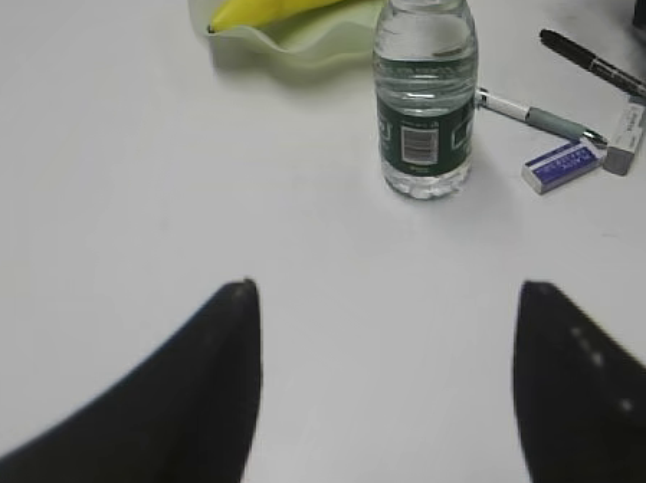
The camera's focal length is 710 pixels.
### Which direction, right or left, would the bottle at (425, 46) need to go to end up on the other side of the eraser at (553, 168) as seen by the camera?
right

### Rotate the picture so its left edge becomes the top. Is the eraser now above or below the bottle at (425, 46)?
below

